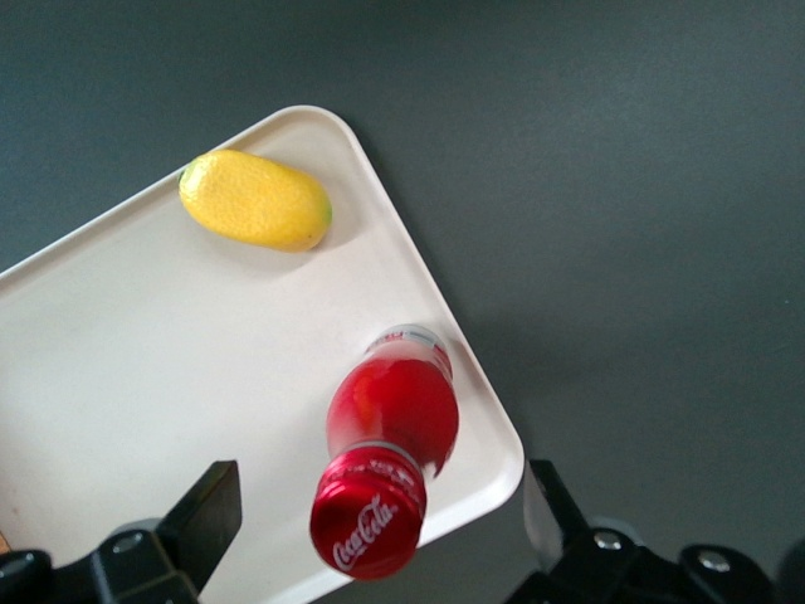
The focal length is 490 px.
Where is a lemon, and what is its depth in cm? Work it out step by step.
Location: (254, 200)
Edges: (179, 181), (331, 219)
Apparent size = √((331 − 179)² + (219 − 181)²) = 157 px
True size ≈ 8.3 cm
Distance = focal length × true size / apparent size = 490 × 8.3 / 157 = 25.9 cm
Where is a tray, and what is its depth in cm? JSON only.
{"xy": [152, 365], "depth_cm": 30.1}
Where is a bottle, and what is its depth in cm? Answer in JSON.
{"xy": [391, 478], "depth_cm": 12.7}
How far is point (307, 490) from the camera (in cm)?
30.3
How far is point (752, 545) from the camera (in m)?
0.30
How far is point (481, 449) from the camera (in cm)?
30.0
